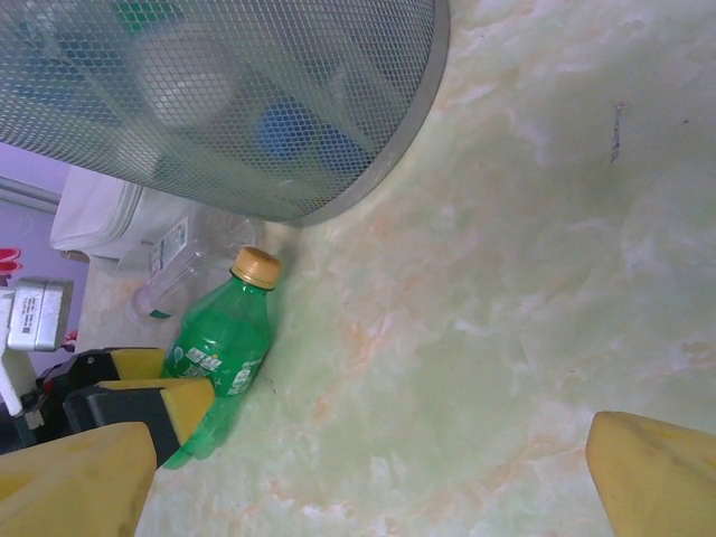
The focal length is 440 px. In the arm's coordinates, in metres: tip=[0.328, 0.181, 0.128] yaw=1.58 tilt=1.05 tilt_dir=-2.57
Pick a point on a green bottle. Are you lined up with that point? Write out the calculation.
Green bottle: pixel (225, 341)
Going straight down, the gripper lands at: (570, 439)
Offset right in the picture ≈ -0.191 m
Offset up in the picture ≈ 0.066 m
Picture right, in the arm's axes = (cos(yaw), sin(yaw)) = (cos(1.58), sin(1.58)) = (-0.009, 1.000)
Picture up, in the arm's axes = (-sin(yaw), cos(yaw)) = (-1.000, -0.009)
Move = offset right * picture right + offset up * picture up = -0.191 * (-0.009, 1.000) + 0.066 * (-1.000, -0.009) = (-0.064, -0.192) m
Goal = tip + move = (0.328, 0.181) + (-0.064, -0.192) = (0.264, -0.011) m
Length of the move = sqrt((-0.064)^2 + (-0.192)^2) = 0.202 m
Lined up (within 0.02 m)? 0.202 >= 0.02, so no
